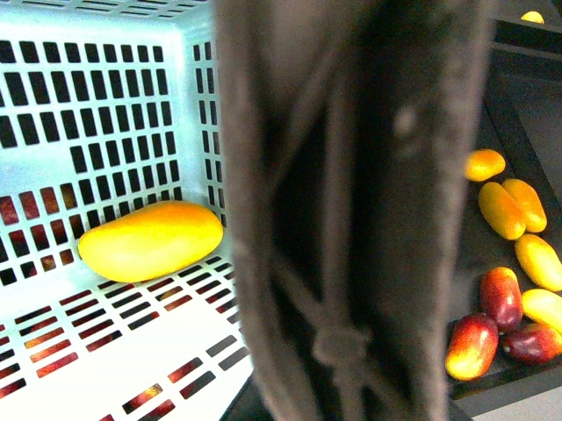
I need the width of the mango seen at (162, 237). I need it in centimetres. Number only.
5.7
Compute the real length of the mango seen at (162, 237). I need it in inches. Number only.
4.2
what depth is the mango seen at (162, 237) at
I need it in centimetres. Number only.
28.0
